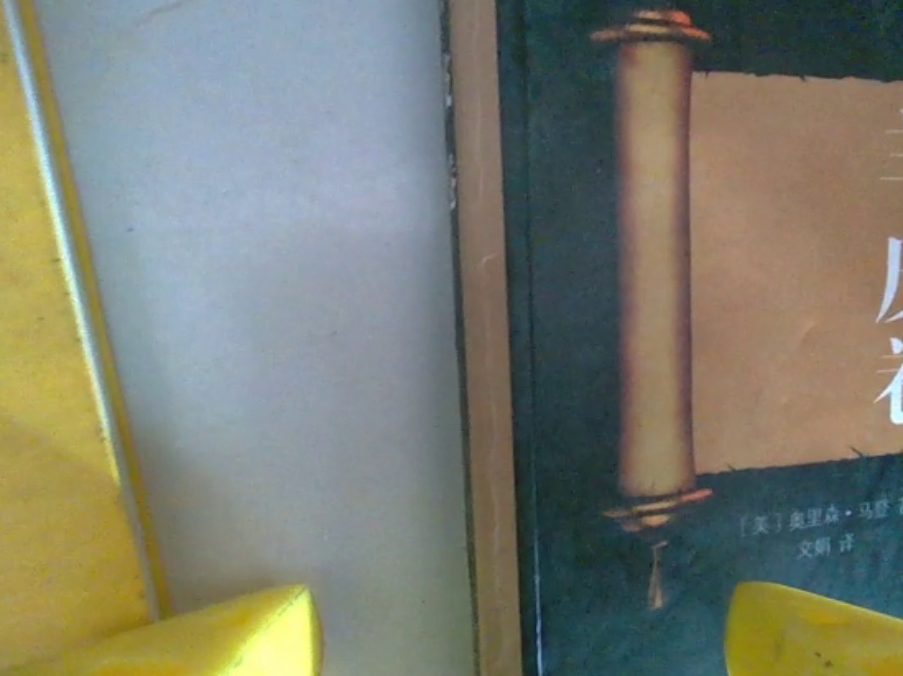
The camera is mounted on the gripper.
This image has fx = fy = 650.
[INFO] the yellow book at pixel [71, 574] L-R distance from jaws: Left 5.3 centimetres
[INFO] in-hand camera vertical offset from the tool axis to the yellow book at pixel [71, 574]: Up 1.9 centimetres
[INFO] range to the yellow book at pixel [71, 574]: 7.5 centimetres
